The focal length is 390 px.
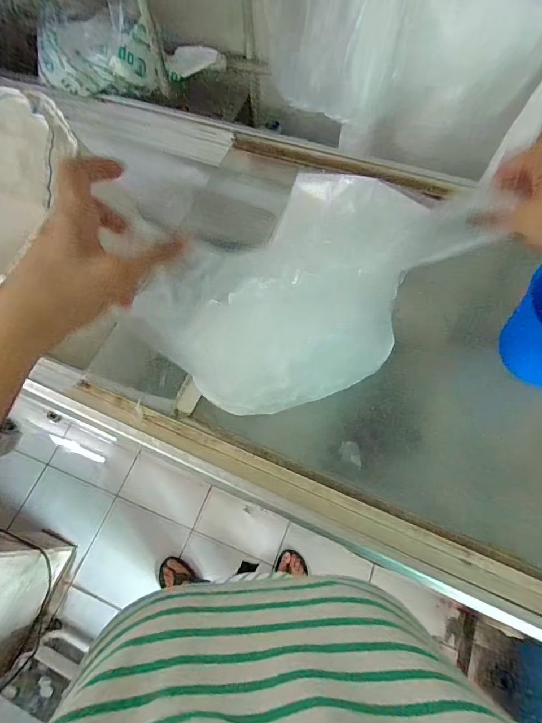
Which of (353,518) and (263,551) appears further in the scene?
(263,551)

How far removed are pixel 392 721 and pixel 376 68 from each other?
891mm

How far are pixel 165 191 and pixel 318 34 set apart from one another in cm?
50.1

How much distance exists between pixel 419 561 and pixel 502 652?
107.9cm

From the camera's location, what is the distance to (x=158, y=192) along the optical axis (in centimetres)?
105.2

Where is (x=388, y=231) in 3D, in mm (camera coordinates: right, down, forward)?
(178, -196, 600)

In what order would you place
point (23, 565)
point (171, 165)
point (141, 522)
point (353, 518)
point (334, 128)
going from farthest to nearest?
point (141, 522) → point (23, 565) → point (171, 165) → point (334, 128) → point (353, 518)

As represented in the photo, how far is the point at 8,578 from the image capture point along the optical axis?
107.1 centimetres

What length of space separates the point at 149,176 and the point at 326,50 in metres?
0.523

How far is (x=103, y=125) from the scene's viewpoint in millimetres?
965

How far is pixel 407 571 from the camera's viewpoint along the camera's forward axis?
1.624 feet

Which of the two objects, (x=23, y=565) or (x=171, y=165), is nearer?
(x=171, y=165)

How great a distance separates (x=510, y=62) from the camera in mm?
687

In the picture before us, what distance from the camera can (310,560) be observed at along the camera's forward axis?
1432mm

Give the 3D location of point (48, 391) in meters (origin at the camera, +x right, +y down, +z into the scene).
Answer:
(-0.337, 0.048, 0.578)

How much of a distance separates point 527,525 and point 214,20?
4.249 feet

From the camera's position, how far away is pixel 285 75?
83.0 centimetres

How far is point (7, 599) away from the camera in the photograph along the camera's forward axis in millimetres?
1092

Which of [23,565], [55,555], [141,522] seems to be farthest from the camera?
[141,522]

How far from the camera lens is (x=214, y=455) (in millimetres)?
546

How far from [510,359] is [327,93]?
61.3 cm

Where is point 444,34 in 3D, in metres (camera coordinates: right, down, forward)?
(0.303, -0.570, 0.706)

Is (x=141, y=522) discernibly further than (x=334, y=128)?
Yes
